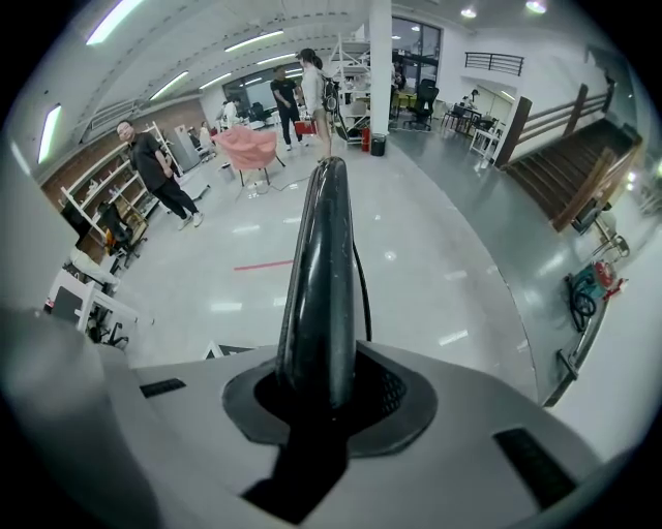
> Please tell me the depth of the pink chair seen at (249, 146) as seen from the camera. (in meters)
Around 1.589 meters.
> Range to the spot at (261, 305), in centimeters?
Around 108.0 centimeters.
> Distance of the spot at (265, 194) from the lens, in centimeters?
Around 188.9 centimeters.
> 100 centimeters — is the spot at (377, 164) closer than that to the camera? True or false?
False.
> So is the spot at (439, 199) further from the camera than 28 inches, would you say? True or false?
True.
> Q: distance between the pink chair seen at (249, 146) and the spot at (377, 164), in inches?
Around 72.0 inches.
